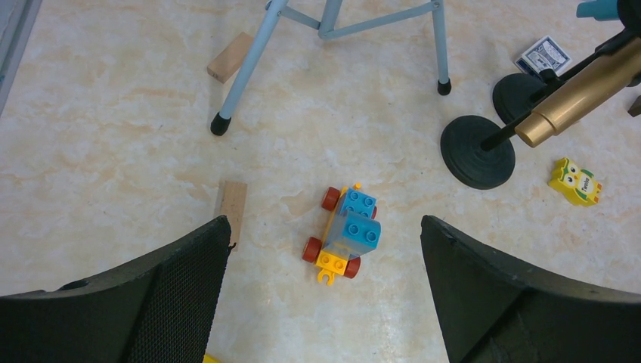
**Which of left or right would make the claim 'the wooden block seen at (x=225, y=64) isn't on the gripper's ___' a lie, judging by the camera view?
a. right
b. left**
b

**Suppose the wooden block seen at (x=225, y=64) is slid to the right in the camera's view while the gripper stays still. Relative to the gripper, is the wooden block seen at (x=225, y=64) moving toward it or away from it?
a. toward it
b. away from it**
a

